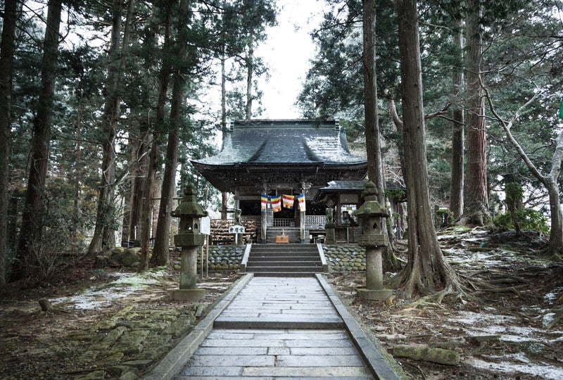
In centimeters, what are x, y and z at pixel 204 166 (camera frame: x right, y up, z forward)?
(-366, 112, 1589)

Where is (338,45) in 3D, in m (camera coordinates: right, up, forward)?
(2.16, 5.53, 12.78)

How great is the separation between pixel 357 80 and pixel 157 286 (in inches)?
431

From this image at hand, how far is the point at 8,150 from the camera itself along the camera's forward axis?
314 inches

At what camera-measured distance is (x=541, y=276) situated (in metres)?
7.00

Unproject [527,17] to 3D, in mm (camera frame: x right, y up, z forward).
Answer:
(5601, 3918, 7617)

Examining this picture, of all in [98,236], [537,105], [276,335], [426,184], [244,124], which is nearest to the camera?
[276,335]

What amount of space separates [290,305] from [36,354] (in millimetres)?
3612

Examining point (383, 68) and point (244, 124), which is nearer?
point (383, 68)

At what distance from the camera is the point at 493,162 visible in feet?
60.6

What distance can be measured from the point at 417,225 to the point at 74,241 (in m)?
10.1

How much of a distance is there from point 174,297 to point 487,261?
7.82m

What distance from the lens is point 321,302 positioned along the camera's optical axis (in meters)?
6.22

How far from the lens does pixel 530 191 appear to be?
1933 centimetres

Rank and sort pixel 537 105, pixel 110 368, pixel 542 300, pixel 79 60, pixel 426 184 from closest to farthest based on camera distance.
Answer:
pixel 110 368 < pixel 542 300 < pixel 426 184 < pixel 79 60 < pixel 537 105

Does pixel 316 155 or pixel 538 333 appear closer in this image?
pixel 538 333

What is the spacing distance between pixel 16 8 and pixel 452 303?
11536mm

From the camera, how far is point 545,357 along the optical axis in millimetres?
3463

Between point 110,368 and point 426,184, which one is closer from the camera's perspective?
point 110,368

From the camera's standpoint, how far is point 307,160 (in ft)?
54.0

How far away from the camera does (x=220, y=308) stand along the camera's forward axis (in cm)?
537

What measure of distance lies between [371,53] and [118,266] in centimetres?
1123

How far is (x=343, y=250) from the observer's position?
13.1 m
